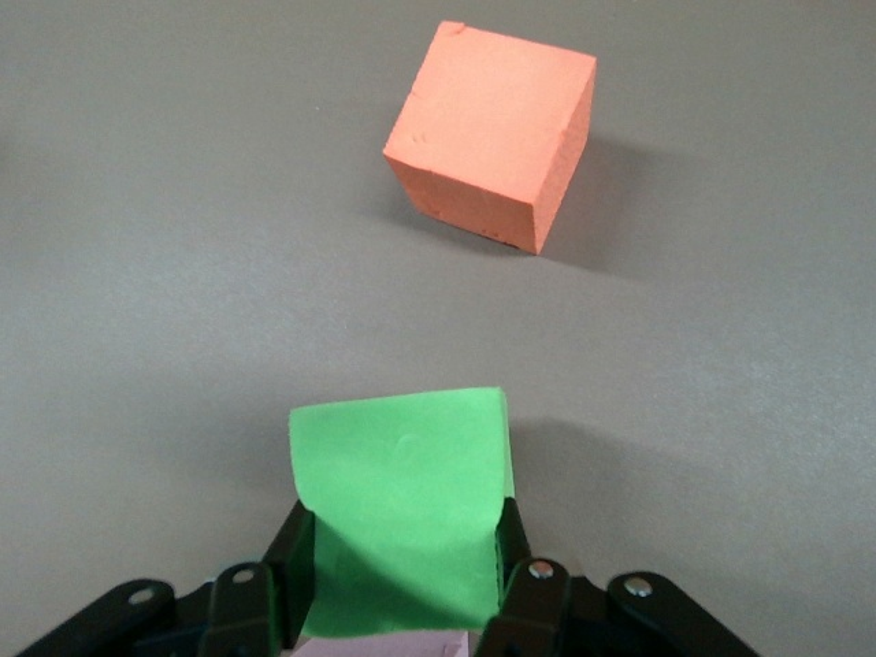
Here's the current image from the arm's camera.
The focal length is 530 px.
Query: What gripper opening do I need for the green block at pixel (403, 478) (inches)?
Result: 1.9 inches
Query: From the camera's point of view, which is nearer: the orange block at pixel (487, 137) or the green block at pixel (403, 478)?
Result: the green block
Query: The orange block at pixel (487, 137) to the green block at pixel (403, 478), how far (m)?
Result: 0.121 meters
